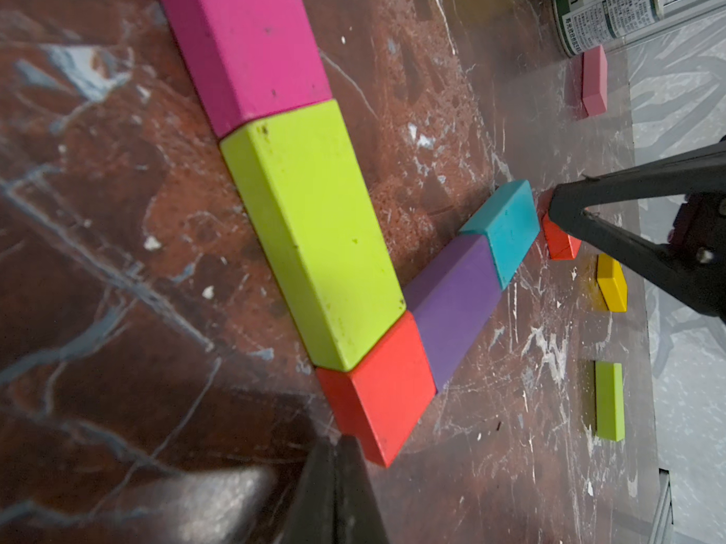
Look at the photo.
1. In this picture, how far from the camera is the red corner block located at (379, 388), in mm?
97 millimeters
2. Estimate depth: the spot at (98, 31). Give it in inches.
2.5 inches
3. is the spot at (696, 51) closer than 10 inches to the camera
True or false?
false
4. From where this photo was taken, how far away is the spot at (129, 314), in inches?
2.6 inches
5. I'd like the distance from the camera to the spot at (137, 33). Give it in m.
0.068 meters
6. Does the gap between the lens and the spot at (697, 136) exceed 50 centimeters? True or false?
true
